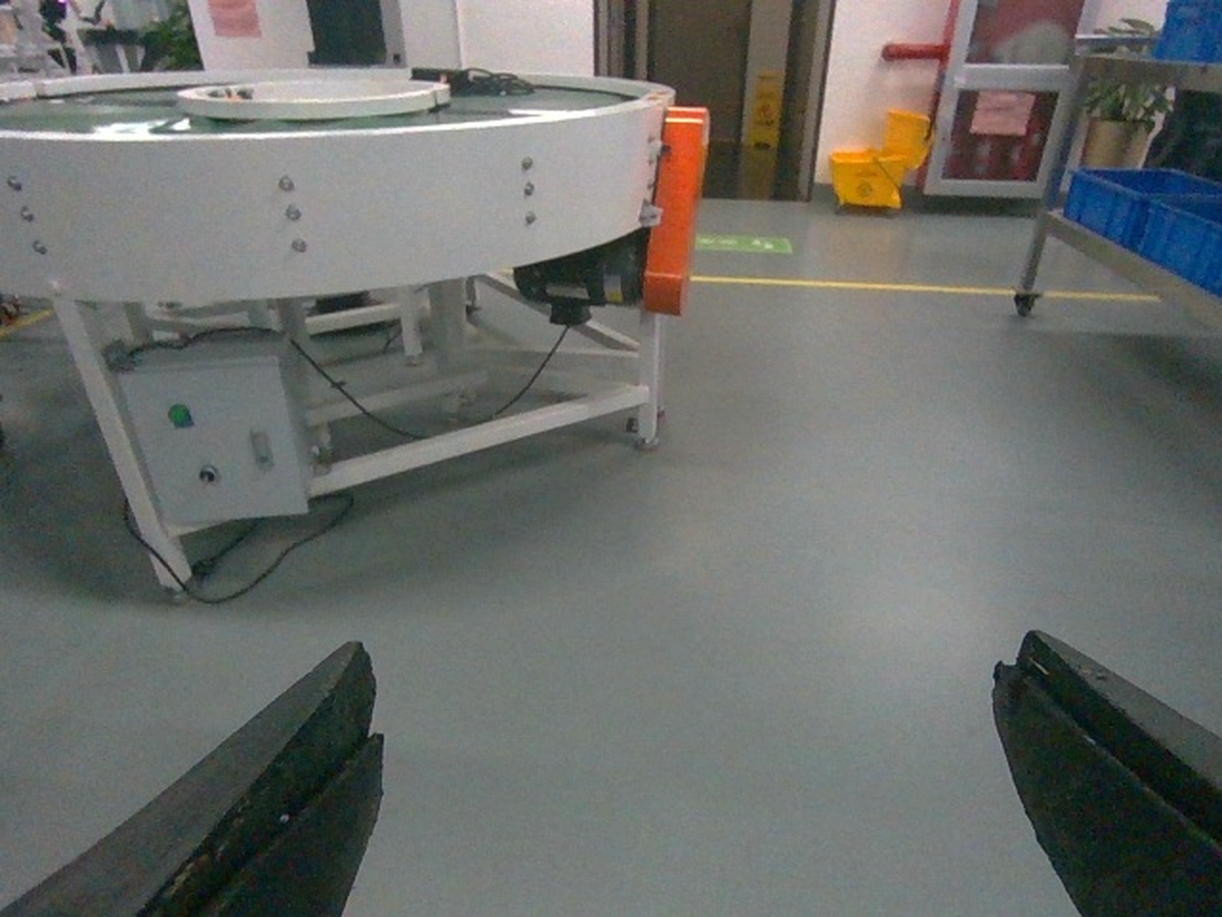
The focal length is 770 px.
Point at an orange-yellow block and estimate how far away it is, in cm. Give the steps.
Position in the image: (684, 134)
Edge pixels: (662, 312), (689, 107)
Size in the image = √((689 − 662)² + (312 − 107)²) = 207 px
Real size ≈ 43.8 cm
Distance = focal length × real size ÷ size in the image = 770 × 43.8 ÷ 207 = 162.9 cm
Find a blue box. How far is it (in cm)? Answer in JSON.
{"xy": [1110, 201], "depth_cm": 242.5}
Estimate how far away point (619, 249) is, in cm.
167.2
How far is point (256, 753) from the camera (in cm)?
7.6
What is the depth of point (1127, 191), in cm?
234.3
